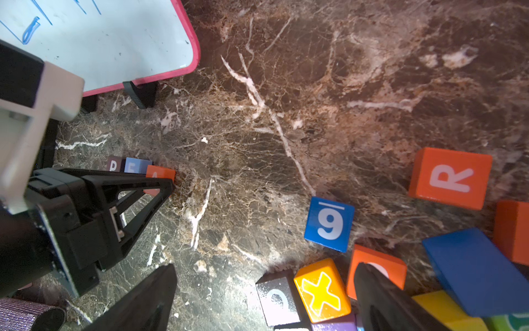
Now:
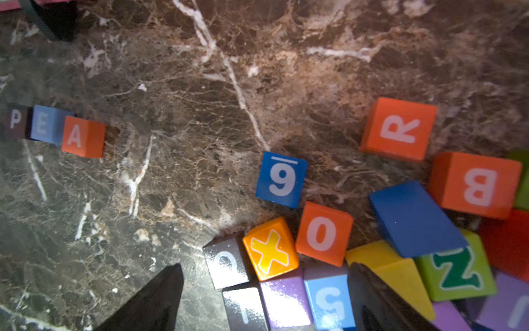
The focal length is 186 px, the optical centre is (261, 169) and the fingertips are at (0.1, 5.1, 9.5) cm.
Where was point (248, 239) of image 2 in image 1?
[299, 280]
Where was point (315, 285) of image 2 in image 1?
out of view
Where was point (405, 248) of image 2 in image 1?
[470, 303]
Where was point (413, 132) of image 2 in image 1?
[467, 181]
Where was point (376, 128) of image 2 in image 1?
[424, 176]
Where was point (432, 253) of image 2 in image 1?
[507, 313]
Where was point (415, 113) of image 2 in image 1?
[466, 162]
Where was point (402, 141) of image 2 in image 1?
[455, 190]
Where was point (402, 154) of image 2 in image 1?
[457, 202]
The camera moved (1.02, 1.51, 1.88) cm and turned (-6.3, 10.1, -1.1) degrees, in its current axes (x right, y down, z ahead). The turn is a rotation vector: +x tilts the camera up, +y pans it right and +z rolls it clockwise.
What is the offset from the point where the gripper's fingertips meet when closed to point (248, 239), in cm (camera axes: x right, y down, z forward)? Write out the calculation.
Match in image 1: (299, 280)
Lens distortion: small
Without the rotation = (299, 280) rotated by (6.3, -10.1, 1.1) degrees = (263, 252)
Shift in x = 263 - 248 = 15 px
Pixels from centre = 263 - 261 = 2 px
Depth = (focal length * move right - pixels from centre * move ahead) / shift = (186 * 1.02 - 2 * 1.88) / 15 = (189.72 - 3.76) / 15 = 185.96 / 15 = 12.4 cm
Right of the camera ~ -0.8 cm
Down from the camera ~ 4.3 cm
From the fingertips = (right, down, depth) - fingertips = (-0.8, 4.3, 12.4) - (0.1, 5.1, 9.5) = (-0.9, -0.8, 2.9) cm
Between the fingers? no
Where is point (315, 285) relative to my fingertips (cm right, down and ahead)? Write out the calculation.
Match in image 1: out of view, so can't triangulate
Depth ~ 11.7 cm
Right of the camera ~ 3.4 cm
Down from the camera ~ 6.8 cm
From the fingertips = (right, down, depth) - fingertips = (3.4, 6.8, 11.7) - (0.1, 5.1, 9.5) = (3.3, 1.7, 2.2) cm
Between the fingers? no
